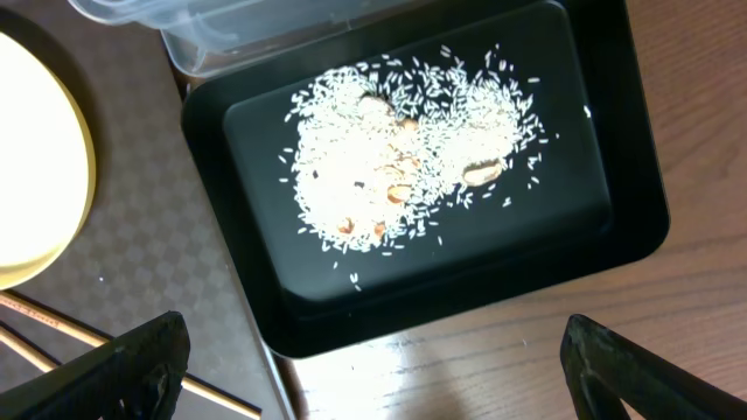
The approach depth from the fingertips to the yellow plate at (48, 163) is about 18.5 centimeters.
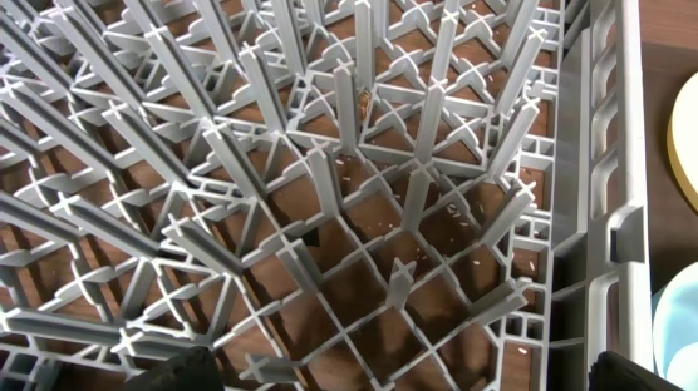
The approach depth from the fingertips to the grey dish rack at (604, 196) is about 14.9 centimeters.
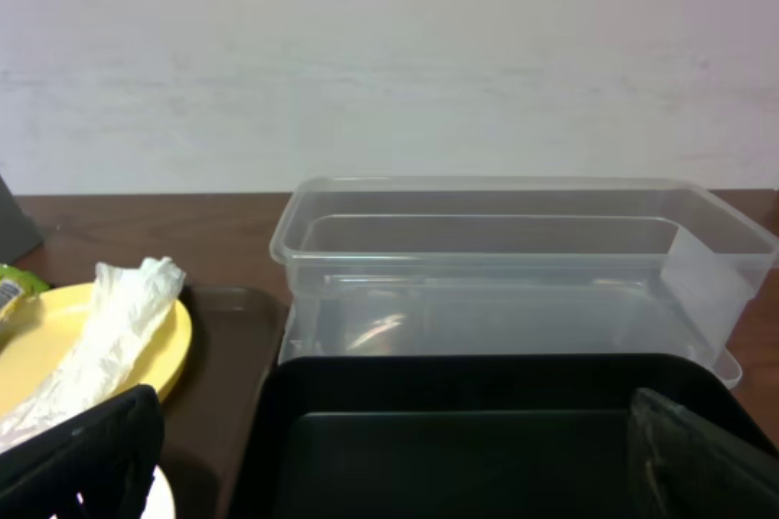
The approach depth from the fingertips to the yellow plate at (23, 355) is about 20.7 centimeters.
